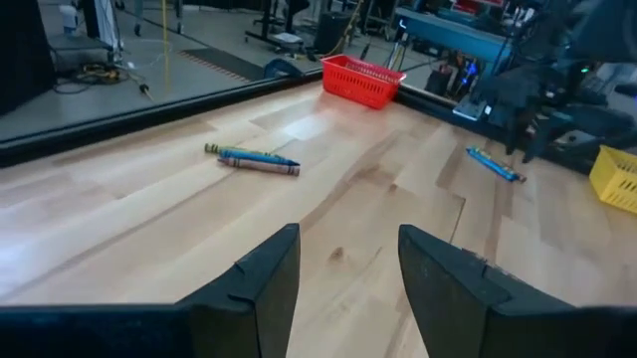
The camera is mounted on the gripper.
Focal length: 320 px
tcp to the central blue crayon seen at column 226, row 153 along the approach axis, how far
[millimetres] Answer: 258 millimetres.
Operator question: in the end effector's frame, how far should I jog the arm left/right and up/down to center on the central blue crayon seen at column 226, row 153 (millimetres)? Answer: 119 millimetres left, then 39 millimetres down.
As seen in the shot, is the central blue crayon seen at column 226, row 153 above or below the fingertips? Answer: Above.
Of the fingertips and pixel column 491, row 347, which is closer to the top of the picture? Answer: The fingertips.
